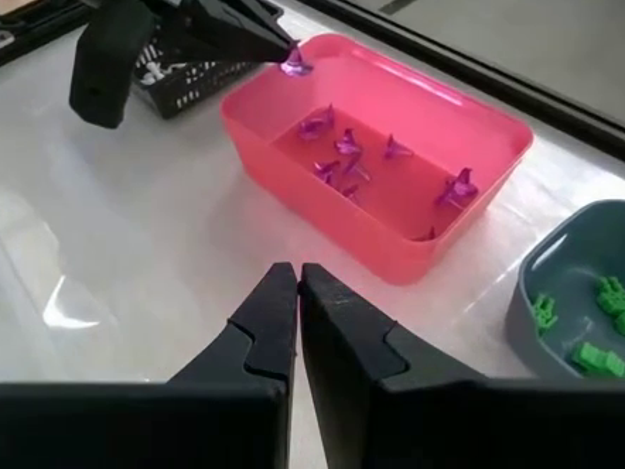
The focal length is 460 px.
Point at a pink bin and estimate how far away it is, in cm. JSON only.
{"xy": [388, 101], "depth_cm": 36.2}
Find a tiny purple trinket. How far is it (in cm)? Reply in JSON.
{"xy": [398, 150], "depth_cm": 36.7}
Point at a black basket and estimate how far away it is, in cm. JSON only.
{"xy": [194, 81], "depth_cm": 41.6}
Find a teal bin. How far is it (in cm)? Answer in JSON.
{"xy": [621, 240], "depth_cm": 26.7}
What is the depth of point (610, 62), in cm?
162.7
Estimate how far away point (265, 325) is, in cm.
7.4
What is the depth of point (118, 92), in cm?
22.3
